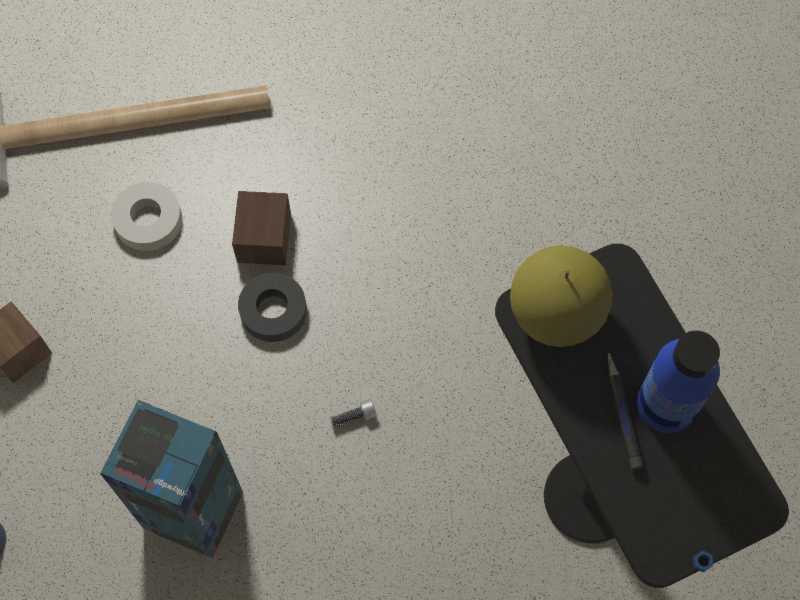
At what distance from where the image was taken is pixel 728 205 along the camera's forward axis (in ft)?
4.61

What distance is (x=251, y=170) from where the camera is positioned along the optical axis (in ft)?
4.66

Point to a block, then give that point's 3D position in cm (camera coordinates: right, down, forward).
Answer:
[261, 228], at (-13.9, -7.2, 134.4)

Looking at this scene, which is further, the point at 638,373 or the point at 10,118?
the point at 10,118

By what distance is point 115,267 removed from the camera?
137.7 centimetres

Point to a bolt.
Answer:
(355,413)

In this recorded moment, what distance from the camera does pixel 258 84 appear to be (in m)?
1.46

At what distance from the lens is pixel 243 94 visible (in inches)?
56.18

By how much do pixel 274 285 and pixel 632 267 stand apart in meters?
0.42

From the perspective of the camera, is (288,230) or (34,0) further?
(34,0)

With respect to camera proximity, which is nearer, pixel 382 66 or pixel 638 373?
pixel 638 373

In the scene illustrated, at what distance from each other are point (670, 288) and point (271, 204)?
0.41 m

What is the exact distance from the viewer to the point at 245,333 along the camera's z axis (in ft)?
4.43

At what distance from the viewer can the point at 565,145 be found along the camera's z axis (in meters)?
1.43

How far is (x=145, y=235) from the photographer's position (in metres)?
1.37

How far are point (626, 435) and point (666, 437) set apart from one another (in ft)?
0.11

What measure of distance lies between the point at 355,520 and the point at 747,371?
0.42m

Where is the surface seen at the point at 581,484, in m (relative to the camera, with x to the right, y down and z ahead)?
(0.174, 0.176, 1.281)

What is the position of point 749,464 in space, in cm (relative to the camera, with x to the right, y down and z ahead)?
(26.2, 12.3, 100.4)
